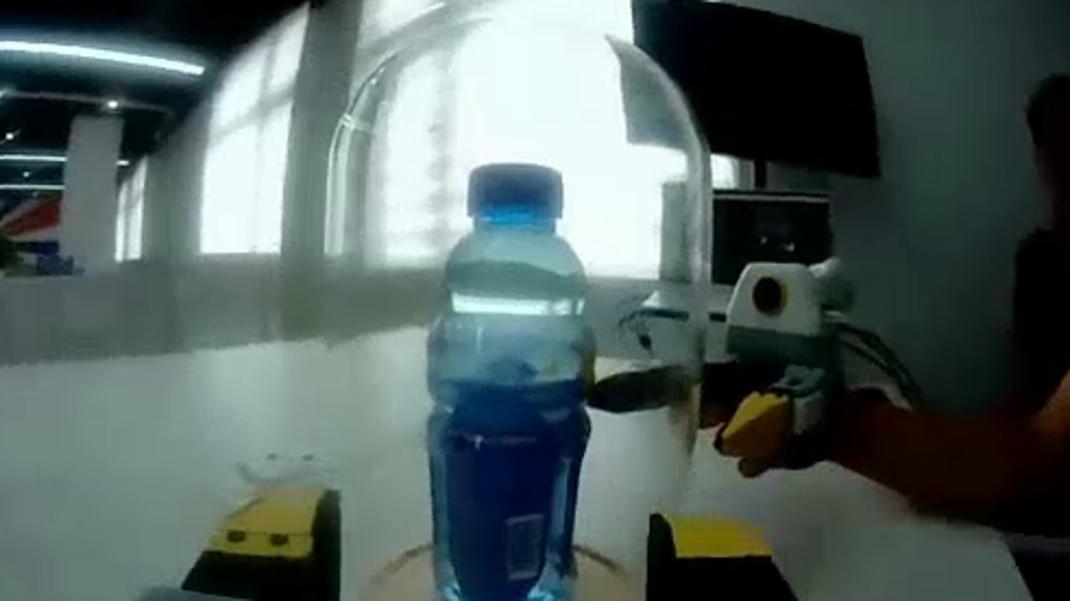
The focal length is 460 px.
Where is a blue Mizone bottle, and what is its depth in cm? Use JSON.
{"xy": [508, 338], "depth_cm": 16.4}
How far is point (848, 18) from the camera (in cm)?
89.1
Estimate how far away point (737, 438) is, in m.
0.160
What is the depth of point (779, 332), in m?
0.272
